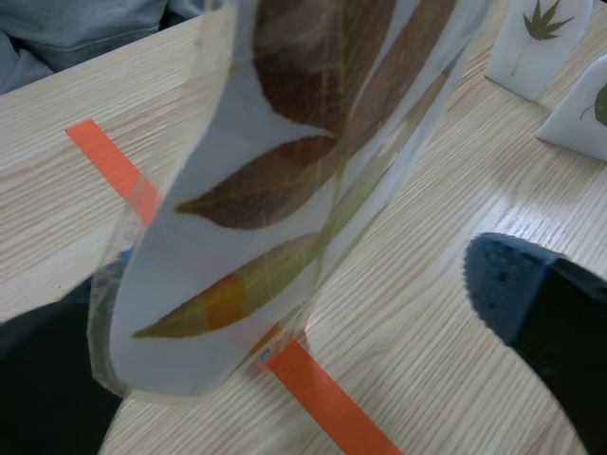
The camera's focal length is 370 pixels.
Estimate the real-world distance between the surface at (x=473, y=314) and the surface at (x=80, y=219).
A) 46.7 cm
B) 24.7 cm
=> B) 24.7 cm
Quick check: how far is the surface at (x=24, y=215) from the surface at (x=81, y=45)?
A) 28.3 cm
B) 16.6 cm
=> A) 28.3 cm
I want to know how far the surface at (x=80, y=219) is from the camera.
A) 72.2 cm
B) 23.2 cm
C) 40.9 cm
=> B) 23.2 cm
